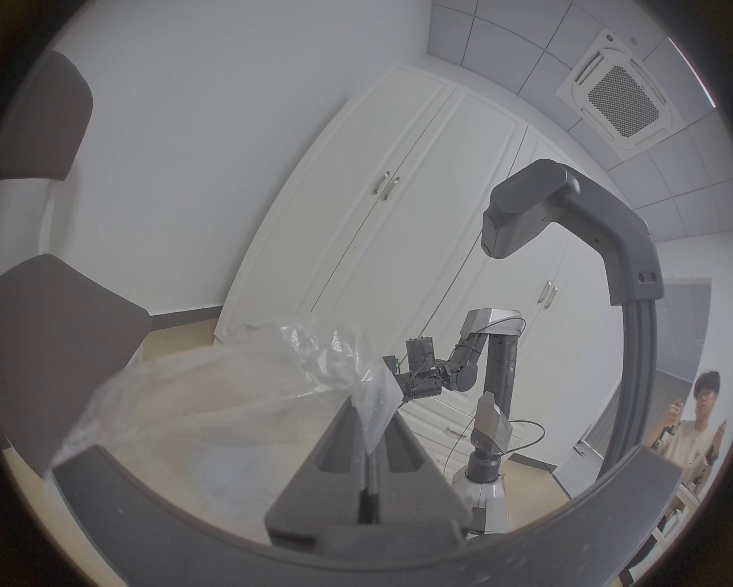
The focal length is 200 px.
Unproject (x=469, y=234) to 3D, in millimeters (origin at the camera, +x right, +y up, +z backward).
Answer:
(388, 224, -670)

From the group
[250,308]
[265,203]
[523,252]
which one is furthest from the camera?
[265,203]

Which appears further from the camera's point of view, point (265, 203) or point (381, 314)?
point (265, 203)

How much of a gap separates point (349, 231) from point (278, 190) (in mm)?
596

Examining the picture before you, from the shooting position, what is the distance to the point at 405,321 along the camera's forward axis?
28.15 inches

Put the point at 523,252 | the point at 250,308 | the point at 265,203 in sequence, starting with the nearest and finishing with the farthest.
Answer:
the point at 523,252 < the point at 250,308 < the point at 265,203

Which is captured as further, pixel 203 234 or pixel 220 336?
pixel 220 336

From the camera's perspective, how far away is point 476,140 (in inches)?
25.06

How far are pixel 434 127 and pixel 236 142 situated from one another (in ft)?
2.688

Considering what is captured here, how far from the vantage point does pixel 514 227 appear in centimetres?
14.7

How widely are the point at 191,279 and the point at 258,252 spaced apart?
394 mm

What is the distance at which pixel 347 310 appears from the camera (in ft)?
2.431

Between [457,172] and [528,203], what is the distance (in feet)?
2.302

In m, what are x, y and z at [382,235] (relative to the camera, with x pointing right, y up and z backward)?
(0.060, 0.214, -0.713)

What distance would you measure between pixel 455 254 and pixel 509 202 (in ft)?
1.923

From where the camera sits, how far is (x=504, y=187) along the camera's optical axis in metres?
0.138

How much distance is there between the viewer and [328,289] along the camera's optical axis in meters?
0.746

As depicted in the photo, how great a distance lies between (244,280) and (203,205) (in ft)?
1.222

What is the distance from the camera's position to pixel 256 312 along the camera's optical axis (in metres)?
0.790

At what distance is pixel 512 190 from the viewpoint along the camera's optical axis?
0.135 meters

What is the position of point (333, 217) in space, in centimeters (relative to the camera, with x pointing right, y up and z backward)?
(-12.7, 29.6, -73.2)

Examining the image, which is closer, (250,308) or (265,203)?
(250,308)

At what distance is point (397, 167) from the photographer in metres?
0.692
